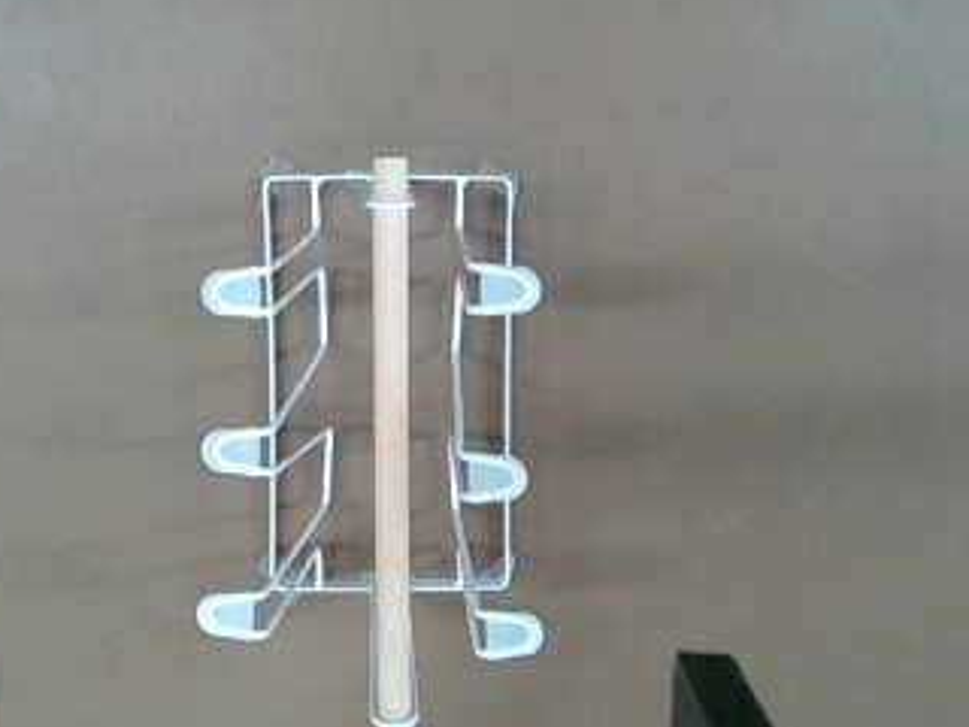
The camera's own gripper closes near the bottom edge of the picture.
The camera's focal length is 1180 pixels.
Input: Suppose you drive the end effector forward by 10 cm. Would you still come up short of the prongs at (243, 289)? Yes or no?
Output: yes
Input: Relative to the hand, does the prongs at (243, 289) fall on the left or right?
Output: Left for the prongs at (243, 289).
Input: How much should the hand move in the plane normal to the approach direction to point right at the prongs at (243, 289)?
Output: It's 5.4 cm to the left and 3.0 cm up in the gripper's frame.
